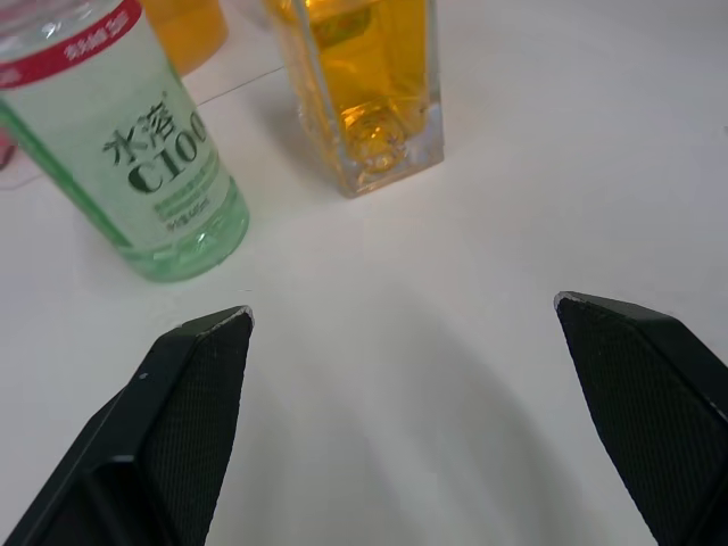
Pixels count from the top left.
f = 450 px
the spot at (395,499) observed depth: 12.7 centimeters
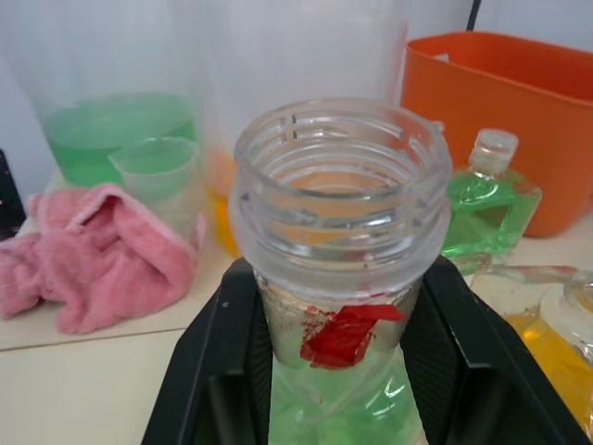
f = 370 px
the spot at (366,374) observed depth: 7.9 centimeters
